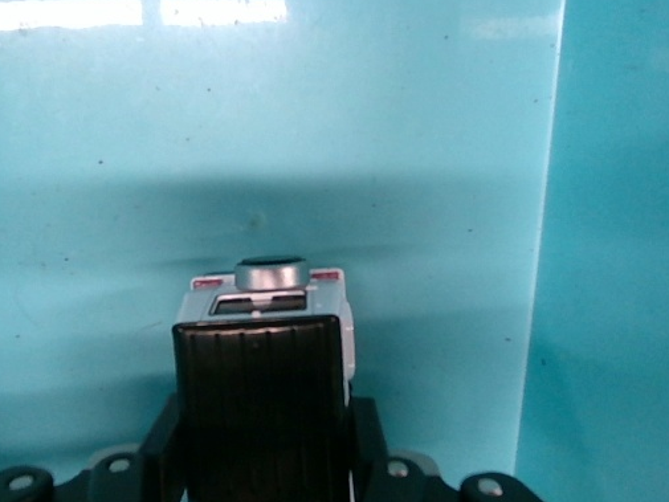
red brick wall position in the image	not found
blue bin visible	yes
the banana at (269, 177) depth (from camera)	no banana visible
